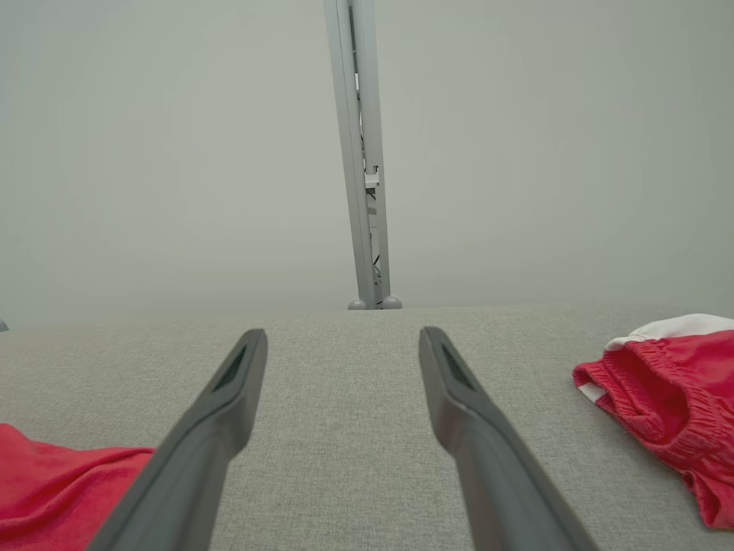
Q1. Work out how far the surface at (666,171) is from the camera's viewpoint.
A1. Approximately 0.660 m

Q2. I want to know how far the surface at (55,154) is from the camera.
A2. Approximately 0.721 m

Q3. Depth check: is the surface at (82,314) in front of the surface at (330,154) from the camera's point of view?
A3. No

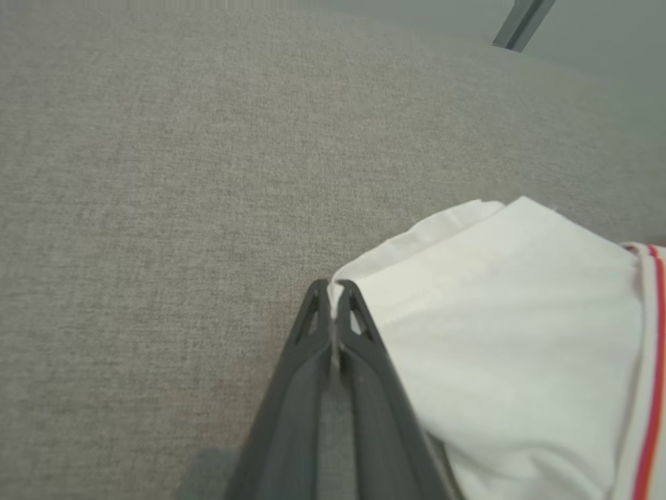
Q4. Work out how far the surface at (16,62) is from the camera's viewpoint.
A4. Approximately 0.166 m

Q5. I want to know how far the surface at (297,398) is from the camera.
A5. Approximately 0.064 m

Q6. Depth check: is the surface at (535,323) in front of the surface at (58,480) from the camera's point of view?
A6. No

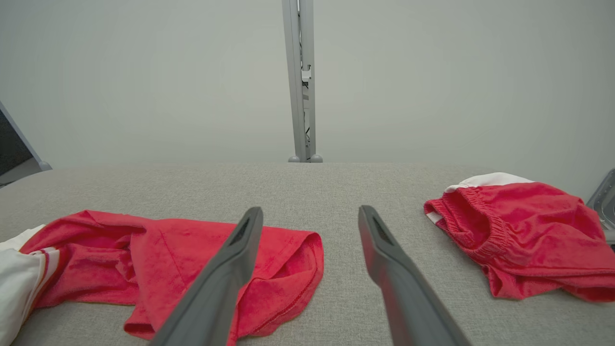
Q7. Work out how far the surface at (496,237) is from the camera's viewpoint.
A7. Approximately 0.218 m

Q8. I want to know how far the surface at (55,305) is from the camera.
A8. Approximately 0.229 m

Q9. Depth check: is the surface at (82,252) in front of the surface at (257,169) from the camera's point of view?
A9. Yes

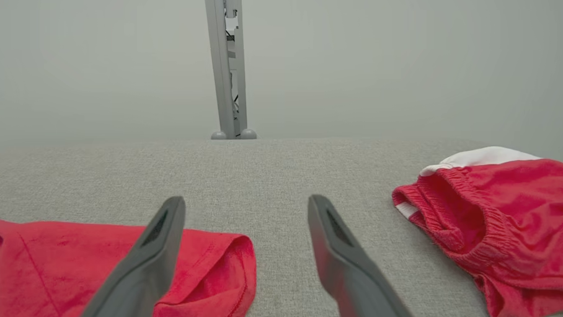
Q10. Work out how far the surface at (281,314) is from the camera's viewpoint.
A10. Approximately 0.211 m

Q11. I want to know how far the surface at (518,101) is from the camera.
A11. Approximately 0.756 m

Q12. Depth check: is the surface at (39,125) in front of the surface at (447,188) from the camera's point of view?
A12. No

